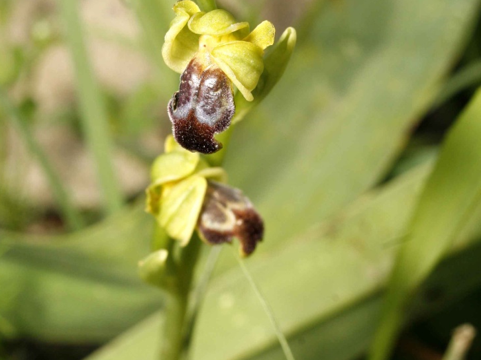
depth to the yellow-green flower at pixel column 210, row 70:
15 cm
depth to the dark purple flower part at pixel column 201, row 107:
15 cm
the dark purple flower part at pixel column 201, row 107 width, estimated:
1 cm
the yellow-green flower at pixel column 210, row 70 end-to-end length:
2 cm
